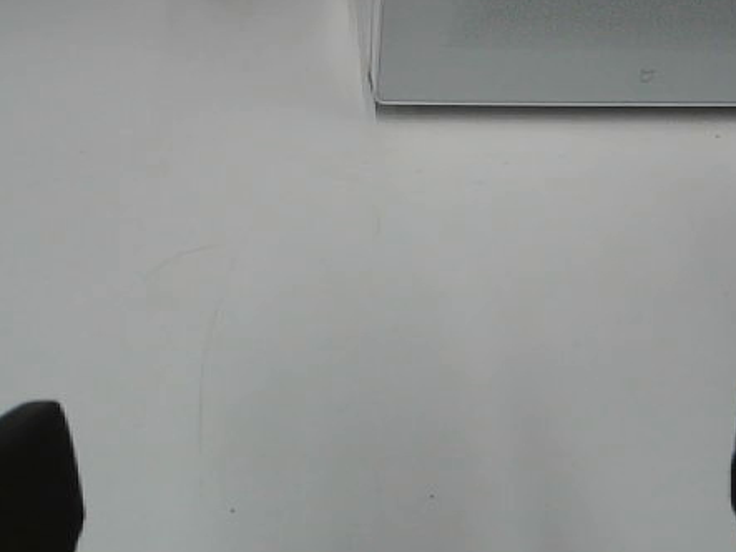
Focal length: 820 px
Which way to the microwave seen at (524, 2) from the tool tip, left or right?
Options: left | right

right

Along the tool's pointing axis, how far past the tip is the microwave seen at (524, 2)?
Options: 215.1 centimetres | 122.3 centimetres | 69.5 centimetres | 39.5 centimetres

39.5 centimetres

